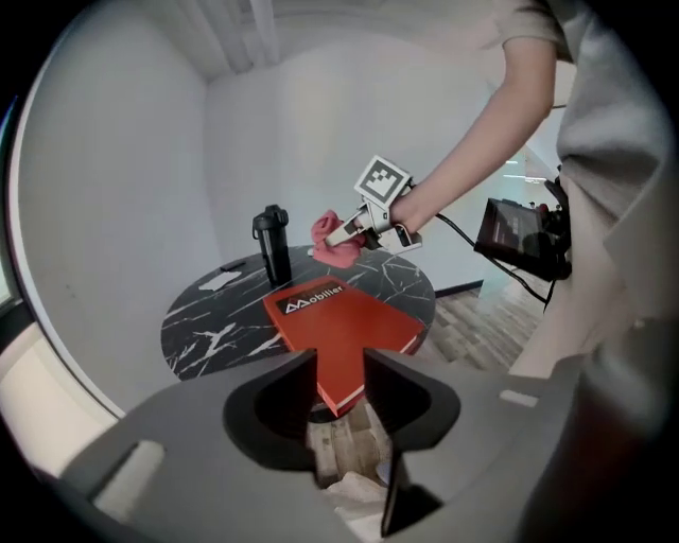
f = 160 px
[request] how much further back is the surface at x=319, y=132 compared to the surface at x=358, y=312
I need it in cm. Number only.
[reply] 53.9
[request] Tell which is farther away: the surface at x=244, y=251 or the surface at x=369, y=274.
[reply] surface at x=244, y=251
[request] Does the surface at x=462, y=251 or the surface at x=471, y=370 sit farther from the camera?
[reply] surface at x=462, y=251
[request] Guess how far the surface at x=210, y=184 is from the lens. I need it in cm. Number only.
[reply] 82.1
